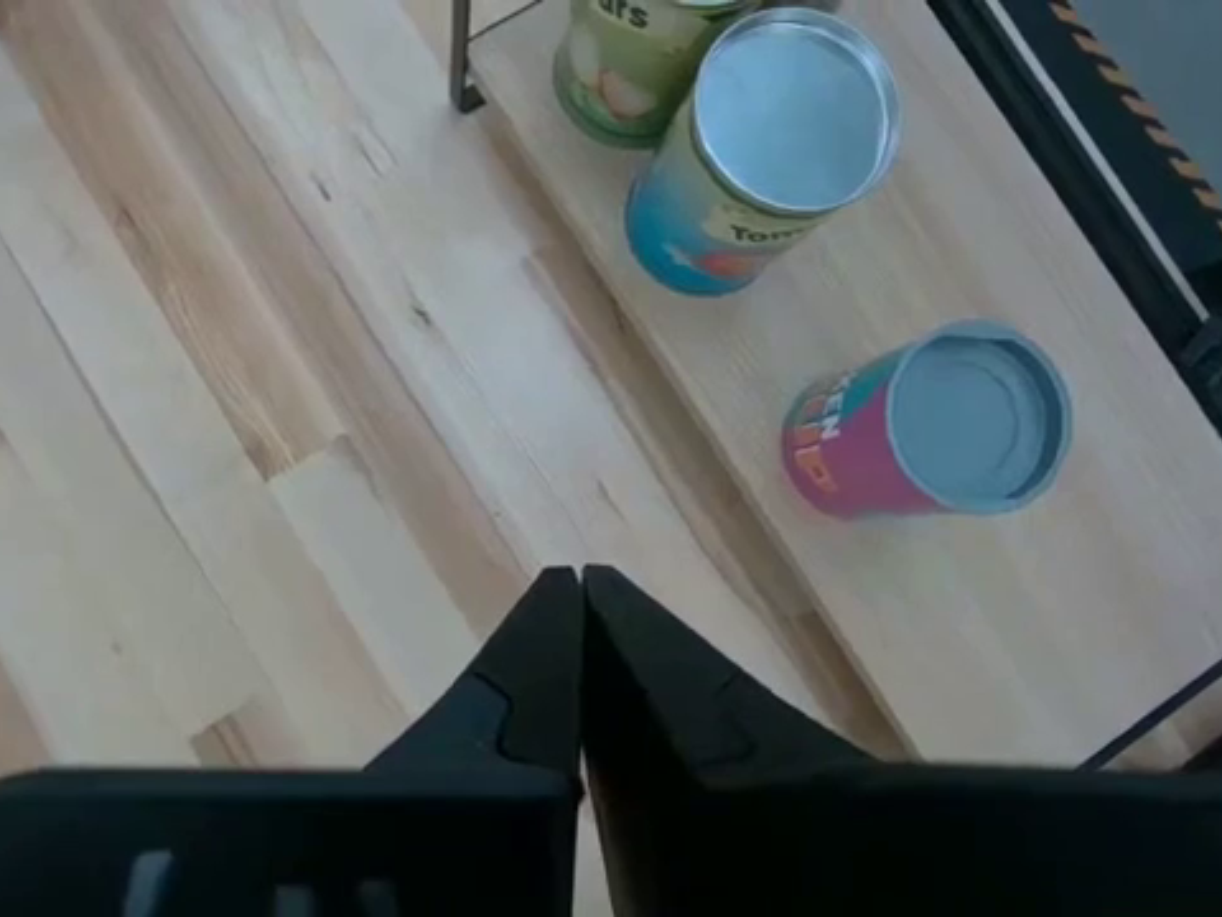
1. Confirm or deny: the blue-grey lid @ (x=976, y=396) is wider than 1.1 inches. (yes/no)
yes
